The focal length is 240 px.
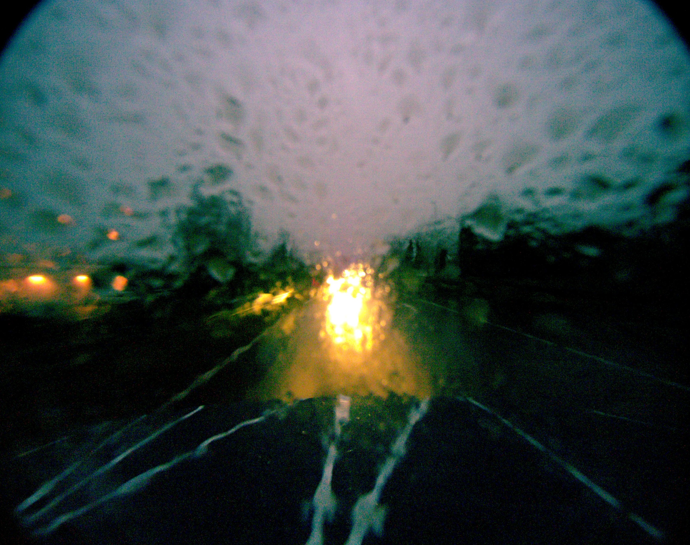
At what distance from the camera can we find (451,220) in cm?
5481

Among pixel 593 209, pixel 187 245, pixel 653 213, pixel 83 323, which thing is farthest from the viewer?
pixel 593 209

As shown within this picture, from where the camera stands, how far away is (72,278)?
29.3 metres

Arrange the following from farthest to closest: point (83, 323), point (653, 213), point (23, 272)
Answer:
point (23, 272) → point (653, 213) → point (83, 323)

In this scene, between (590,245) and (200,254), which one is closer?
(200,254)

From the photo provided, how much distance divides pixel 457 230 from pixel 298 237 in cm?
4690

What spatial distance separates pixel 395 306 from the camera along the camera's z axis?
38.5 feet

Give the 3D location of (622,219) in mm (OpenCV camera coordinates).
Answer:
(39306, -7882, 34536)

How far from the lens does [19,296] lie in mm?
24044

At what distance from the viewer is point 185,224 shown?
427 inches

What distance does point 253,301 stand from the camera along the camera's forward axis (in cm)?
2064

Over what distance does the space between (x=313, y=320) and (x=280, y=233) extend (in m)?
17.7

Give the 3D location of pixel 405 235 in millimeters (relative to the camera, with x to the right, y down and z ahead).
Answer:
(17846, -11903, 72880)

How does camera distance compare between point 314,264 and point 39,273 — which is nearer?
point 39,273

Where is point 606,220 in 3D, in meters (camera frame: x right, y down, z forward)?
(37.33, -7.85, 34.79)

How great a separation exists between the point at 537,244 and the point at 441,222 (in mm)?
27996

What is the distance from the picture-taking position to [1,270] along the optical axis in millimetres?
22725

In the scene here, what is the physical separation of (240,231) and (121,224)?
730 inches

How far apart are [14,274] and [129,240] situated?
13031 millimetres

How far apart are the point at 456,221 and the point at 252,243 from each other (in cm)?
5350

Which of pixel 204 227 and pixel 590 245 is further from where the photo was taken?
pixel 590 245

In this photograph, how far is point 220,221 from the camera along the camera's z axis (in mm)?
10694

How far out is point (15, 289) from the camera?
933 inches
